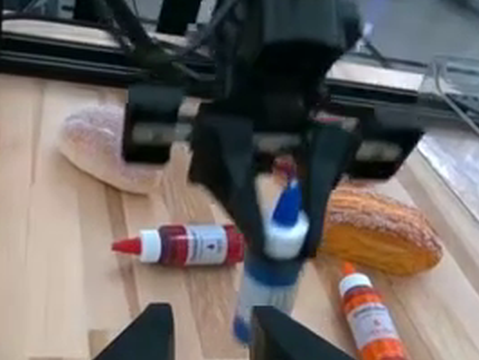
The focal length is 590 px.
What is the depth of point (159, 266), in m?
0.514
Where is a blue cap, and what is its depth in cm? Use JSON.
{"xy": [288, 208], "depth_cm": 31.1}
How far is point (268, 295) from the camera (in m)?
0.329
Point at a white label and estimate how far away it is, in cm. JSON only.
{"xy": [206, 236], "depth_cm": 50.7}
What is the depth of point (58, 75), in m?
0.713
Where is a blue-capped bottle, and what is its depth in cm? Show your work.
Pixel: (272, 274)
Endpoints: (247, 258), (300, 269)
Apparent size = sqrt((300 - 247)^2 + (269 - 258)^2) = 54 px
True size ≈ 2.9 cm
Distance = focal length * true size / apparent size = 590 * 2.9 / 54 = 31.7 cm
